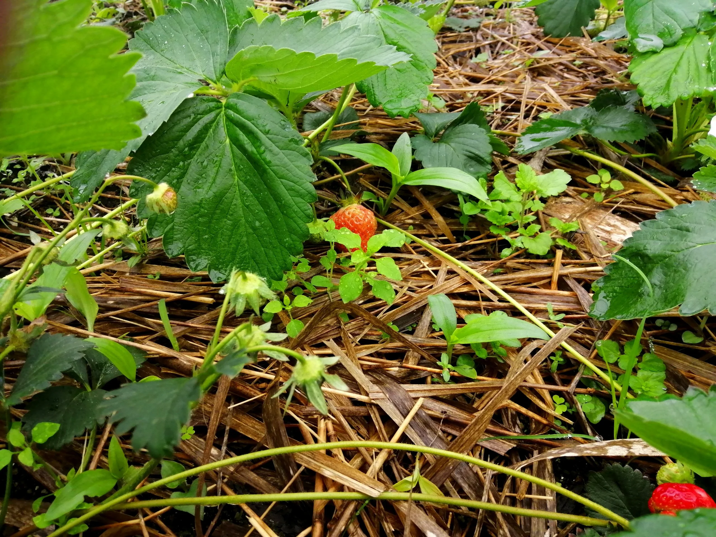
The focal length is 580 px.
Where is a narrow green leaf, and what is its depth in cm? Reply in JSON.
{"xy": [447, 180], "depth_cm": 31.9}
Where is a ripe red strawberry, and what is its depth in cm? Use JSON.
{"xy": [356, 223], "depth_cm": 30.8}
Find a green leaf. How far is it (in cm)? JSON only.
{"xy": [233, 186], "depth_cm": 27.0}
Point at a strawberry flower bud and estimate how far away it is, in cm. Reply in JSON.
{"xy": [313, 380], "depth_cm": 18.5}
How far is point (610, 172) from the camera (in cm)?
38.4
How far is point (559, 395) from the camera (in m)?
0.27
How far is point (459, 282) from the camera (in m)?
0.31
